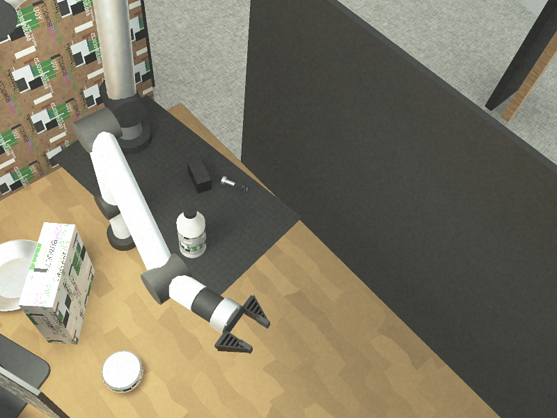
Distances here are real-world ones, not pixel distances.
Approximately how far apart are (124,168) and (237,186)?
0.527 m

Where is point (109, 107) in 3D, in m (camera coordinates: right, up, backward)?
(-0.427, 0.256, -1.365)

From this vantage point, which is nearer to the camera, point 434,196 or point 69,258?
point 69,258

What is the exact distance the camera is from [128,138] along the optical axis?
58.40 inches

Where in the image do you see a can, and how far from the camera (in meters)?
(122, 371), 1.155 meters

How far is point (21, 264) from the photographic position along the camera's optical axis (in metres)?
1.296

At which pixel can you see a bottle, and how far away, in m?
(191, 232), 1.249 m

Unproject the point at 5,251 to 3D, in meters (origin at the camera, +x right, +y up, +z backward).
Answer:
(-0.657, -0.101, -1.298)

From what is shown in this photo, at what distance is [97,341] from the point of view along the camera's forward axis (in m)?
1.220

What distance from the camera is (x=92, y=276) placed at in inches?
50.97

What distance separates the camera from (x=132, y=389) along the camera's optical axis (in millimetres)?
1164

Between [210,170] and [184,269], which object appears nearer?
[184,269]

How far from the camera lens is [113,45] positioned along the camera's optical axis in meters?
1.217

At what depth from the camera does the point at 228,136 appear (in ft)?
8.687

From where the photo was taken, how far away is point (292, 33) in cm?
148.1

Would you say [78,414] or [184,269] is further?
[78,414]

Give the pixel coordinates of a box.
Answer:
(199,175)

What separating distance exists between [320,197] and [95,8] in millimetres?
960

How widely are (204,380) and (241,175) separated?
566mm

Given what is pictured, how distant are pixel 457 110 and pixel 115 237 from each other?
2.802ft
